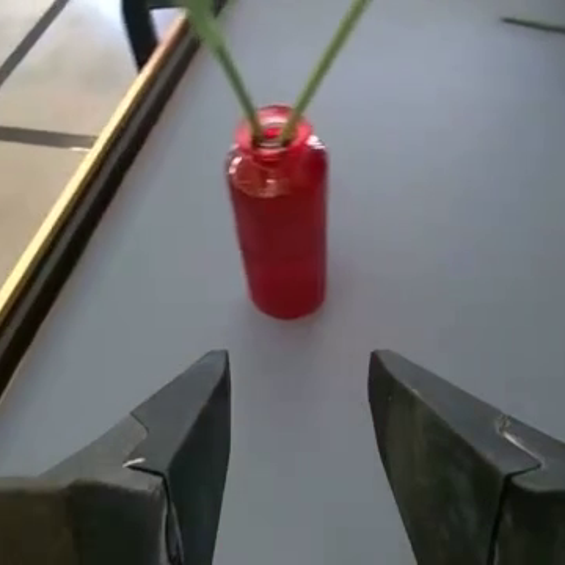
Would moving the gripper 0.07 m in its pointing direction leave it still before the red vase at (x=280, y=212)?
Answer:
yes
